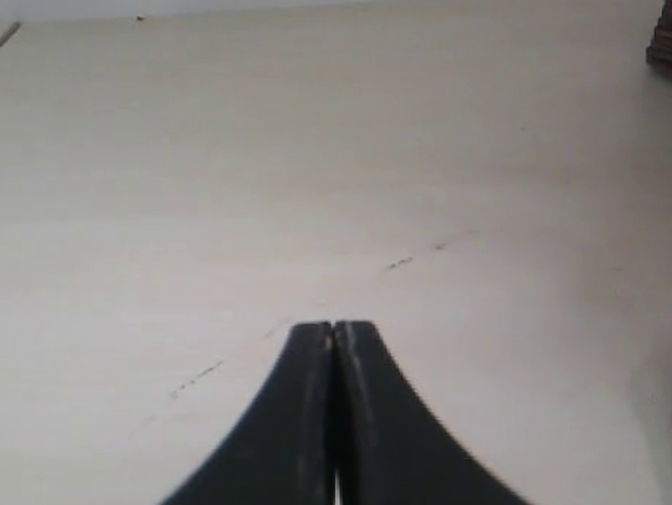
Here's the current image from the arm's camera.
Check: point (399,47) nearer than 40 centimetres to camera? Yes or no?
no
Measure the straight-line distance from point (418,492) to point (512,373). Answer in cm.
Straight line: 25.7 centimetres.
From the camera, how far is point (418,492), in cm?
Roughly 7.3 centimetres.
